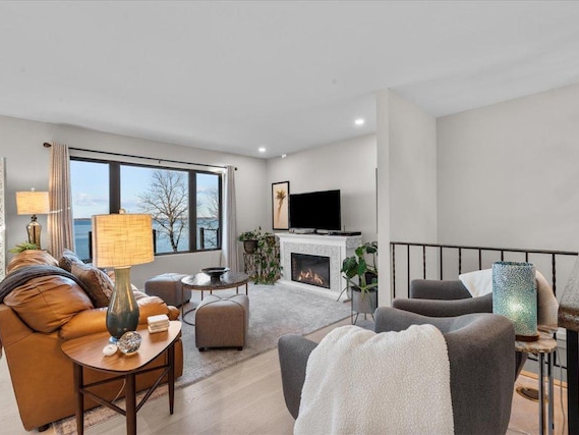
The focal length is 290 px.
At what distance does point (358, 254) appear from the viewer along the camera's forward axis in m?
3.39

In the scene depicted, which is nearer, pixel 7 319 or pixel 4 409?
pixel 7 319

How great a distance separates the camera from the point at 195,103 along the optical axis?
3.27 metres

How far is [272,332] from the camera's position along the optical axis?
123 inches

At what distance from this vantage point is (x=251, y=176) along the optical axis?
619 centimetres

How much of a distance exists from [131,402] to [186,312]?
97.2 inches

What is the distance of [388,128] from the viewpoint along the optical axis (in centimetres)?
300

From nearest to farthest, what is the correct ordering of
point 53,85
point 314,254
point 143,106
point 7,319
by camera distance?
point 7,319 → point 53,85 → point 143,106 → point 314,254

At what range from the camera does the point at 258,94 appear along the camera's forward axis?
307 centimetres

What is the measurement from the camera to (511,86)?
301cm

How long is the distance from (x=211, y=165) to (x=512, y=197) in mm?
4584

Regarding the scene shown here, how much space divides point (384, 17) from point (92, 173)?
4389 mm

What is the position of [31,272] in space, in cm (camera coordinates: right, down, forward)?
(-163, 35, 180)

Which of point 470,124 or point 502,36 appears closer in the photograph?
point 502,36

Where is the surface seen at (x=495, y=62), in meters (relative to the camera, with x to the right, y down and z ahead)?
(1.73, -1.31, 2.54)

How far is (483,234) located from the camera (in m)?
3.57

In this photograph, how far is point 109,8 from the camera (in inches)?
69.6

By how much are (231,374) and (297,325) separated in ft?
3.83

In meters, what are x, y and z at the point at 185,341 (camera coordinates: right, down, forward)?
(-1.04, 1.24, 2.91)

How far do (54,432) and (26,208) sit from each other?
269 cm

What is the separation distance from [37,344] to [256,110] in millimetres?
2960

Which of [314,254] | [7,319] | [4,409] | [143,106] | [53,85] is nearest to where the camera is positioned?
[7,319]

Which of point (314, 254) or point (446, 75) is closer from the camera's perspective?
point (446, 75)
